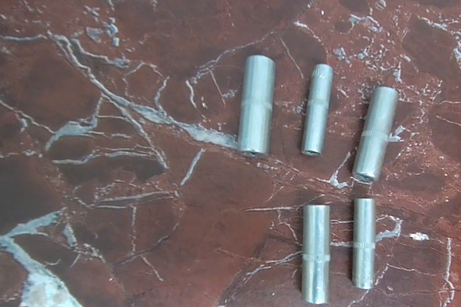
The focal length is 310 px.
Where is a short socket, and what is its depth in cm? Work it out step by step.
Location: (254, 130)
Opposite edges: (252, 157), (260, 55)
Apparent span = √((260 − 252)² + (157 − 55)²) = 102 px
True span ≈ 5.0 cm
Depth = focal length × true span / apparent span = 310 × 5.0 / 102 = 15.2 cm
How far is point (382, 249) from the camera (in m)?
0.18
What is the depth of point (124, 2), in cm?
17.2
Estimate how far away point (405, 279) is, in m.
0.18
